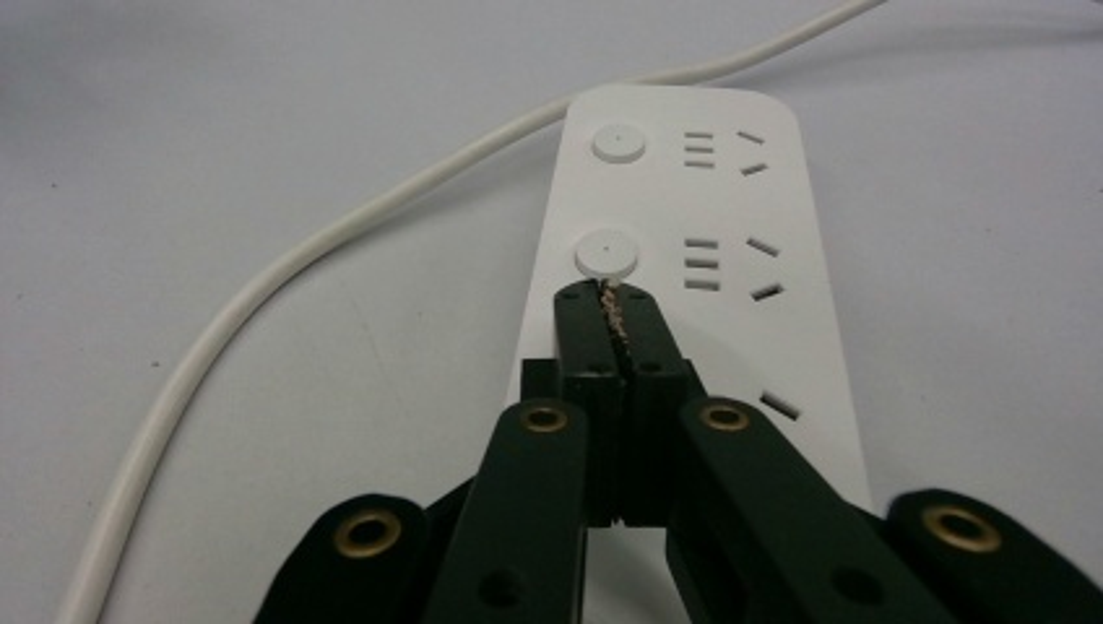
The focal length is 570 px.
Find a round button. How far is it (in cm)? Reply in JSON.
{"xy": [607, 253], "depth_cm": 13.0}
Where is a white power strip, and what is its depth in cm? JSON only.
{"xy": [682, 211], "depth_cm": 14.0}
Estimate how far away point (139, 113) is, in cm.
23.8
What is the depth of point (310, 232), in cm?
18.5
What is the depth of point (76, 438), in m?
0.141
